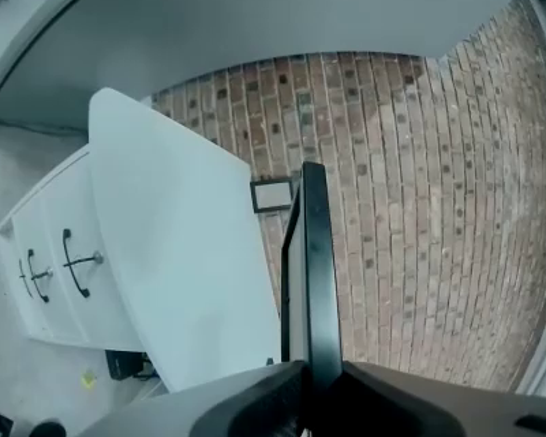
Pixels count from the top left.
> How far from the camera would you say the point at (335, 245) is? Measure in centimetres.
75.4 cm
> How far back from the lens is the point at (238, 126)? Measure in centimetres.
77.8 cm
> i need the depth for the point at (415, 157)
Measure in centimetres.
67.1 cm
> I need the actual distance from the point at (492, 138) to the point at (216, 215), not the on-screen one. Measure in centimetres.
111.0 cm
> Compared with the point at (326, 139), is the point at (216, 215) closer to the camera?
yes
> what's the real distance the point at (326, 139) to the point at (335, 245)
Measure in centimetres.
39.0 cm
